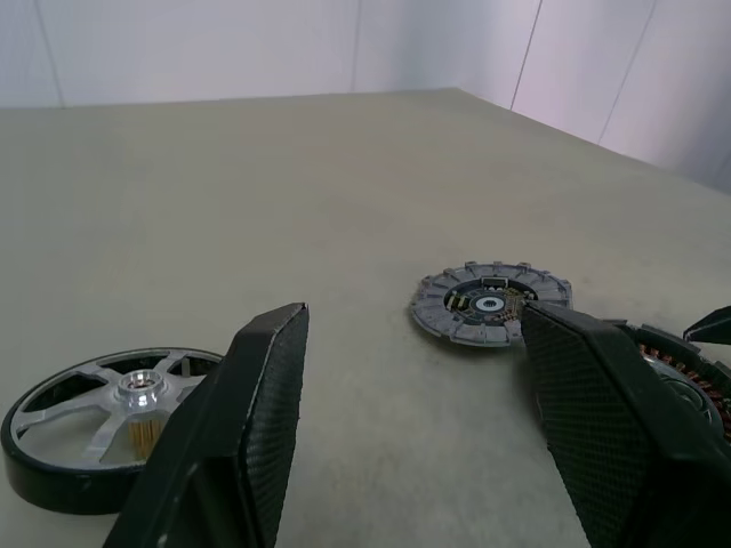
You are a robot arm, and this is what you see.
Roughly how far is the surface at (x=581, y=331) from the surface at (x=30, y=396) in the actual scene in centimetres? No need to be exact. -> 19
Check whether the distance from the camera to the surface at (x=274, y=477) is below 10 cm. True or false? -> True.
Of the surface at (x=30, y=396) and the surface at (x=528, y=308), which sits deeper in the scene? -> surface at (x=30, y=396)
Is the surface at (x=617, y=288) in front of the surface at (x=265, y=505), as seen from the camera? True or false? -> False.
Calculate the distance from the surface at (x=528, y=308) to the surface at (x=265, y=505). Use centimetres. No need to be exact. -> 7
